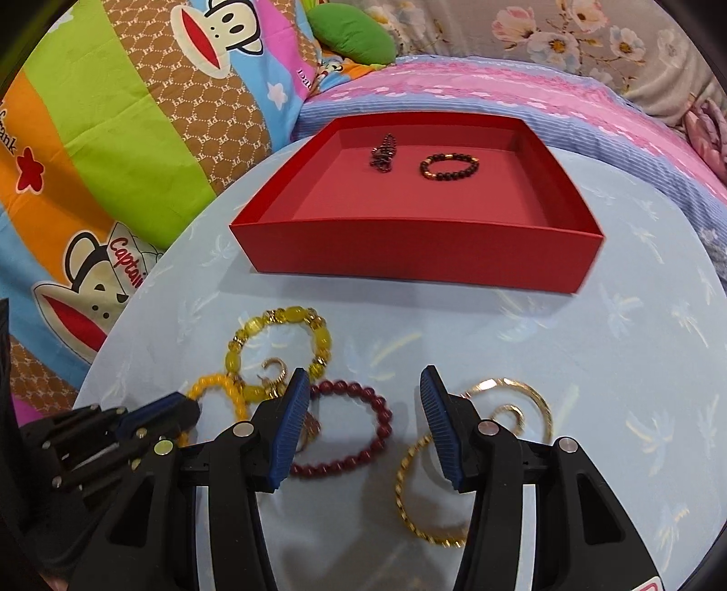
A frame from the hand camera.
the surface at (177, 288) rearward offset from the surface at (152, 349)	3.9 centimeters
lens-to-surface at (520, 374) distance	13.2 centimeters
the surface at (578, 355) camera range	12.8 centimeters
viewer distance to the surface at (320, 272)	19.5 centimeters
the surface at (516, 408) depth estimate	12.1 centimeters
